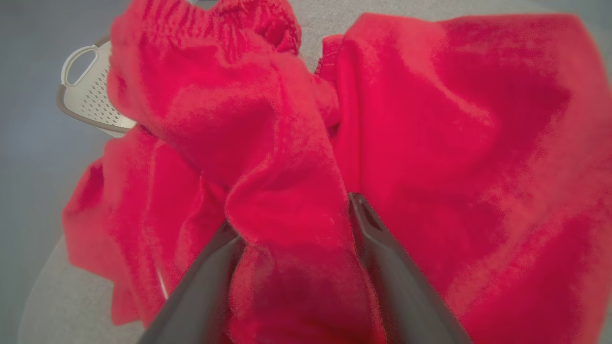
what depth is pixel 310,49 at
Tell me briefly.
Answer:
It's 0.174 m away.
